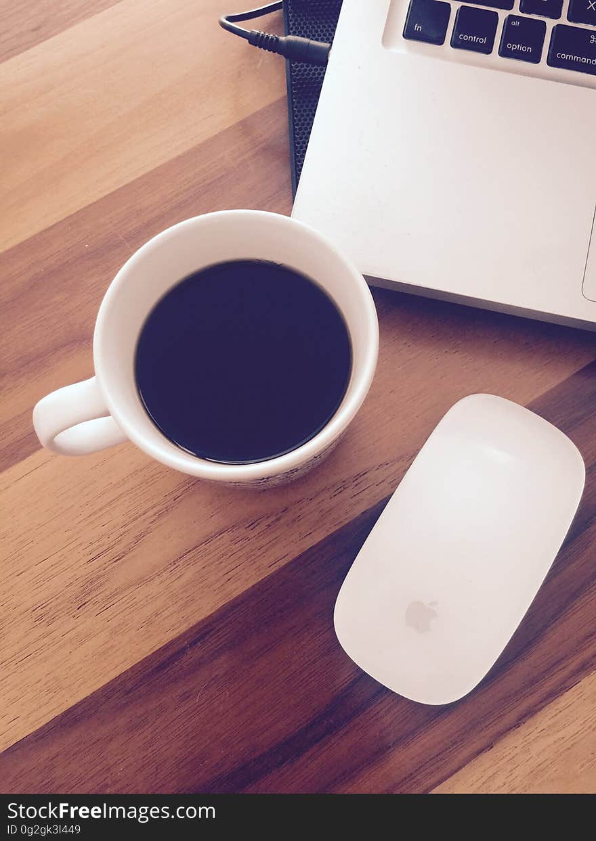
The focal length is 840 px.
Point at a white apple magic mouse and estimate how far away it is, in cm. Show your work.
Pixel: (460, 551)
Endpoints: (385, 685), (534, 415)
Size in the image = √((534 - 385)² + (685 - 415)²) = 308 px
Actual size ≈ 11.2 cm
Distance = focal length · actual size / size in the image = 840 · 11.2 / 308 = 30.5 cm
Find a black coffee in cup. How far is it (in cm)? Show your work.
Pixel: (242, 360)
Endpoints: (139, 394), (347, 329)
Size in the image = √((347 - 139)² + (394 - 329)²) = 218 px
Actual size ≈ 7.4 cm
Distance = focal length · actual size / size in the image = 840 · 7.4 / 218 = 28.5 cm
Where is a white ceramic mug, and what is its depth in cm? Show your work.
Pixel: (146, 286)
Endpoints: (38, 435), (349, 260)
Size in the image = √((349 - 38)² + (435 - 260)²) = 357 px
Actual size ≈ 11.0 cm
Distance = focal length · actual size / size in the image = 840 · 11.0 / 357 = 25.9 cm
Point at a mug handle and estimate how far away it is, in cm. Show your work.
Pixel: (76, 421)
Endpoints: (33, 412), (126, 436)
Size in the image = √((126 - 33)² + (436 - 412)²) = 96 px
Actual size ≈ 2.9 cm
Distance = focal length · actual size / size in the image = 840 · 2.9 / 96 = 25.4 cm
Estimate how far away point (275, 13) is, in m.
0.35
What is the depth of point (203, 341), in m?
0.29
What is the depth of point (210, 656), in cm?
31.4
